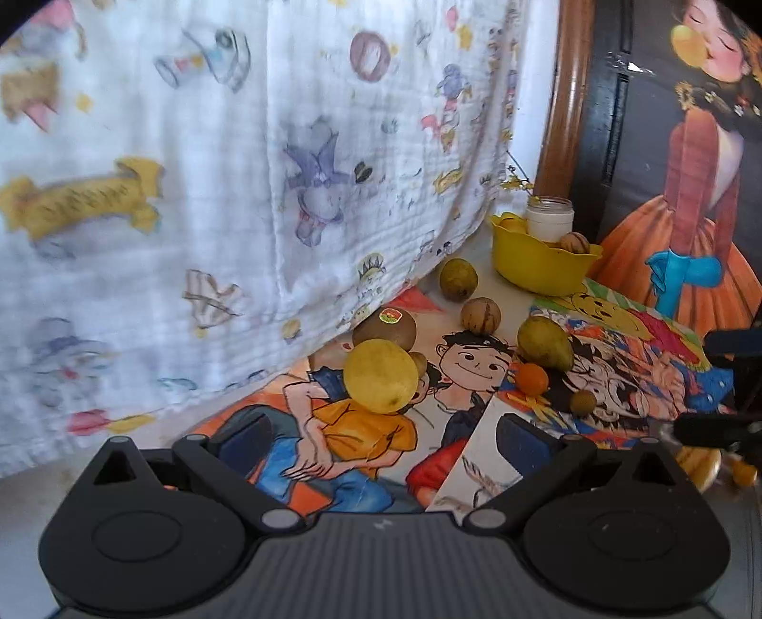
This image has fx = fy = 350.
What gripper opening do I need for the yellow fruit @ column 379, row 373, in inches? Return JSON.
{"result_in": 2.2}
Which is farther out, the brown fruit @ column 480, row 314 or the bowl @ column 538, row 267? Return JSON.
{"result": "bowl"}
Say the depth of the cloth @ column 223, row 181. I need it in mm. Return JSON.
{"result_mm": 135}
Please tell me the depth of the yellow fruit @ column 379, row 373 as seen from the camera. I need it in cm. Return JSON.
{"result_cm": 25.4}
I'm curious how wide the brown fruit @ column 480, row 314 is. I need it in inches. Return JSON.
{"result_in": 1.9}
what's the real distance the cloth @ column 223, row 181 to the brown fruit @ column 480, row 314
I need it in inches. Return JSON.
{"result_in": 12.7}
